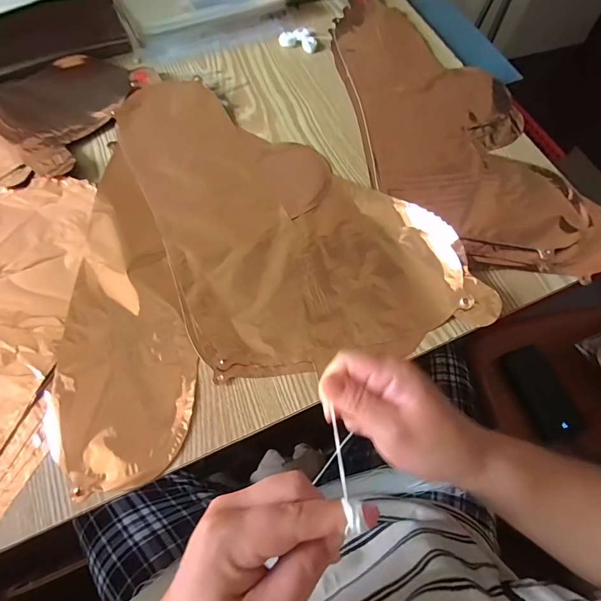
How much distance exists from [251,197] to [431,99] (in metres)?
0.272

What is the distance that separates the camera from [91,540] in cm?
47.7

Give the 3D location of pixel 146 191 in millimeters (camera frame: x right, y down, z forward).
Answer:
(-166, -117, 403)

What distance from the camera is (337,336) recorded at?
1.145 feet

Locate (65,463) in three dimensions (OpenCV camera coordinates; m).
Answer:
(-0.188, 0.130, 0.300)

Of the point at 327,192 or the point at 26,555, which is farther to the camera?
the point at 26,555

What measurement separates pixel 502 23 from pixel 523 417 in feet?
3.623

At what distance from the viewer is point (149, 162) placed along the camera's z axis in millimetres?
418

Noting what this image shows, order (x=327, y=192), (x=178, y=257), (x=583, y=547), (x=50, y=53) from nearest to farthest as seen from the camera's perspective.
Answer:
(x=583, y=547), (x=178, y=257), (x=327, y=192), (x=50, y=53)

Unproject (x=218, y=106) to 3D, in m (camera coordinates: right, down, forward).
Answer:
(-0.100, -0.235, 0.453)

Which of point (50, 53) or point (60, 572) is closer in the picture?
point (50, 53)

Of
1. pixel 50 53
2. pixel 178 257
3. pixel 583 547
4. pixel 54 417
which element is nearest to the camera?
pixel 583 547

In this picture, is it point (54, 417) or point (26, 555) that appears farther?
point (26, 555)

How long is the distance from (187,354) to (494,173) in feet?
1.297

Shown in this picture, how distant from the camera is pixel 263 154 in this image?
16.92 inches

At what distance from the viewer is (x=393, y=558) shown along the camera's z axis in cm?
31.8

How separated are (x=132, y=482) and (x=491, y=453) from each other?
262mm

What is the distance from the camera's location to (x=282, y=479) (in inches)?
8.18

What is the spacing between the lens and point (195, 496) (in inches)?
19.95

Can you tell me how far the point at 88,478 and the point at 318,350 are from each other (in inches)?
8.32

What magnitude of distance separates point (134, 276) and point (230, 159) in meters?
0.170

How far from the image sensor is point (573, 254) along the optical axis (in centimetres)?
39.9

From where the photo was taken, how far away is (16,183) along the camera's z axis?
0.393m
